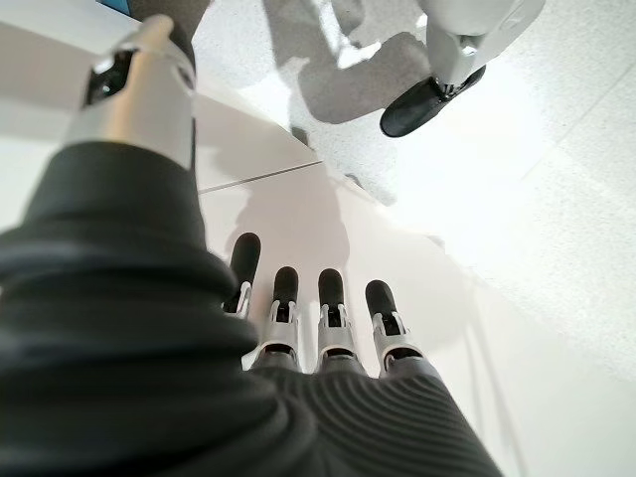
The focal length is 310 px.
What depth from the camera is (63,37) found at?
0.285m

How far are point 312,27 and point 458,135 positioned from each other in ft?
1.111

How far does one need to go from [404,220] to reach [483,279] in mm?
182

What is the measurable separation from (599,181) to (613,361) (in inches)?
12.56

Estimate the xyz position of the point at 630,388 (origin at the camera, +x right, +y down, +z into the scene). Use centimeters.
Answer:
(59.0, 29.5, 56.4)

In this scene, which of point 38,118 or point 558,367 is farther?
point 558,367

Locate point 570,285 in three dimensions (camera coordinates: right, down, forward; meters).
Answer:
(0.487, 0.115, 0.572)

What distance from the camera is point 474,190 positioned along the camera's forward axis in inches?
23.29

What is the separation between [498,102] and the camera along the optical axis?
1.823 ft

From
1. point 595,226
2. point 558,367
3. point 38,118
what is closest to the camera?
point 38,118

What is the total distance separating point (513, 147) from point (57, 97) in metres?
0.644

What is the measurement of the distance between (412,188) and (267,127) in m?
0.309

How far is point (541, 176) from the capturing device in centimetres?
56.2

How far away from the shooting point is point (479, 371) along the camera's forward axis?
0.265 meters

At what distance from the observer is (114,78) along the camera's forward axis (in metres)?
0.071

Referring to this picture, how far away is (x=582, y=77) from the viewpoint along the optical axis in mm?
520

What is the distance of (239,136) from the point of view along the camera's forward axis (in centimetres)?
37.1

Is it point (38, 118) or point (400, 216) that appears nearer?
point (38, 118)

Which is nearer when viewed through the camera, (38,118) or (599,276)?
(38,118)

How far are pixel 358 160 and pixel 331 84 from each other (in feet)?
0.506

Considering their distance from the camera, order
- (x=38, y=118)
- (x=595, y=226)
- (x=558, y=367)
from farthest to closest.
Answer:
(x=595, y=226), (x=558, y=367), (x=38, y=118)

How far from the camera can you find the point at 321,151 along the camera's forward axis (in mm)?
647

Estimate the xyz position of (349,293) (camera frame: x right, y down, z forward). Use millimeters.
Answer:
(39, 54, 230)
